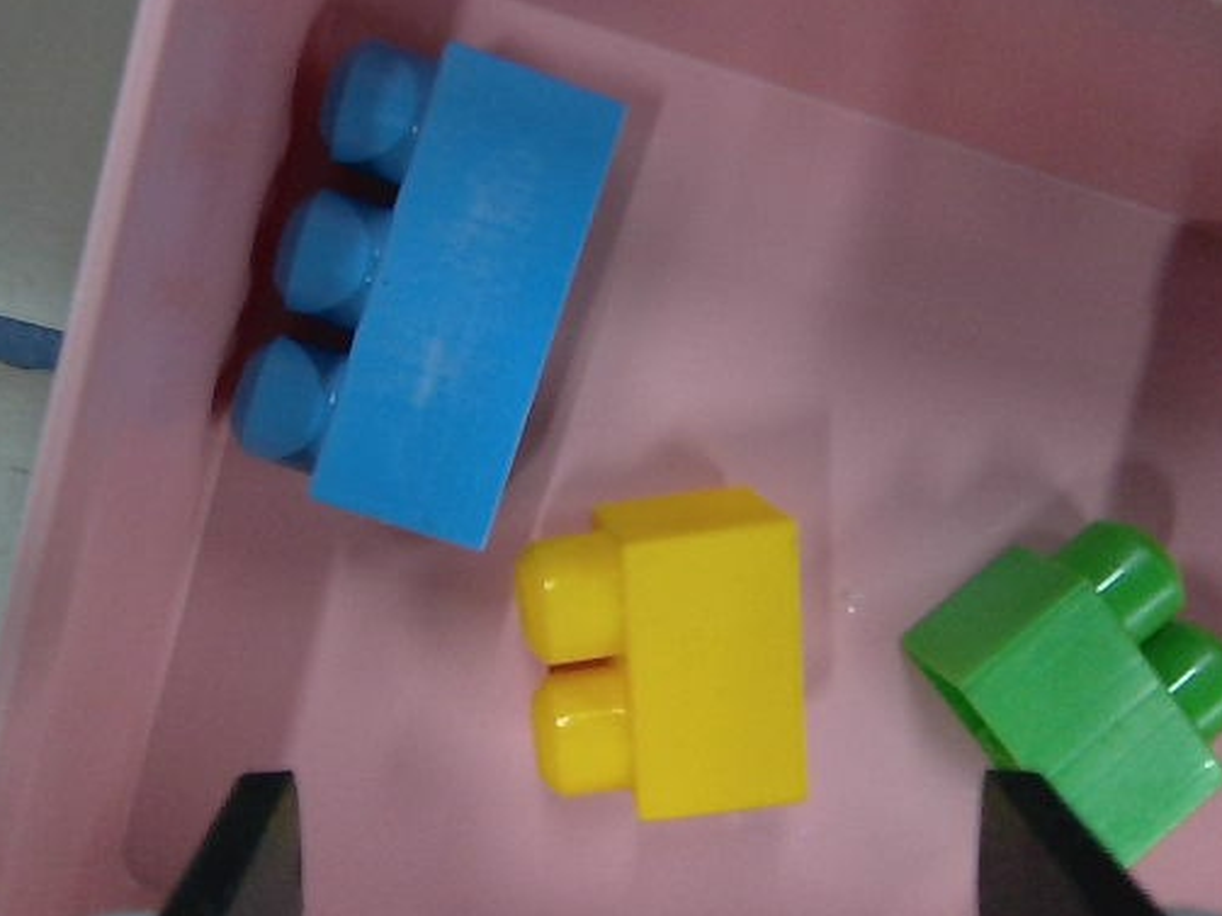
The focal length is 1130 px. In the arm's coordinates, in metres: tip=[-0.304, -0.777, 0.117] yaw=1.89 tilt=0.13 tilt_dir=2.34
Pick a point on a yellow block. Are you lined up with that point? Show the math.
Yellow block: pixel (664, 615)
Where the gripper would land: (580, 635)
Offset right in the picture ≈ 0.017 m
Offset up in the picture ≈ 0.004 m
Picture right, in the arm's axes = (cos(yaw), sin(yaw)) = (cos(1.89), sin(1.89)) = (-0.314, 0.949)
Picture up, in the arm's axes = (-sin(yaw), cos(yaw)) = (-0.949, -0.314)
Move = offset right × picture right + offset up × picture up = 0.017 × (-0.314, 0.949) + 0.004 × (-0.949, -0.314) = (-0.009, 0.015) m
Goal = tip + move = (-0.304, -0.777) + (-0.009, 0.015) = (-0.313, -0.762) m
Distance to move = √((-0.009)² + 0.015²) = 0.017 m
Lined up (within 0.02 m)? 0.017 < 0.02, so yes
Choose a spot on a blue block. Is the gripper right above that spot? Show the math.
Blue block: pixel (448, 283)
Where the gripper would land: (580, 635)
Offset right in the picture ≈ -0.026 m
Offset up in the picture ≈ 0.074 m
Picture right, in the arm's axes = (cos(yaw), sin(yaw)) = (cos(1.89), sin(1.89)) = (-0.314, 0.949)
Picture up, in the arm's axes = (-sin(yaw), cos(yaw)) = (-0.949, -0.314)
Move = offset right × picture right + offset up × picture up = -0.026 × (-0.314, 0.949) + 0.074 × (-0.949, -0.314) = (-0.062, -0.048) m
Goal = tip + move = (-0.304, -0.777) + (-0.062, -0.048) = (-0.366, -0.825) m
Distance to move = √((-0.062)² + (-0.048)²) = 0.078 m
Lined up (within 0.02 m)? 0.078 ≥ 0.02, so no
